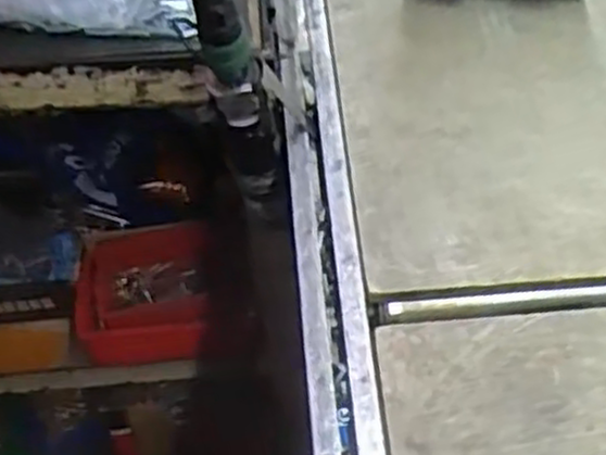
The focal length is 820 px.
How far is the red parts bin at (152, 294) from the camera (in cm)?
91.4
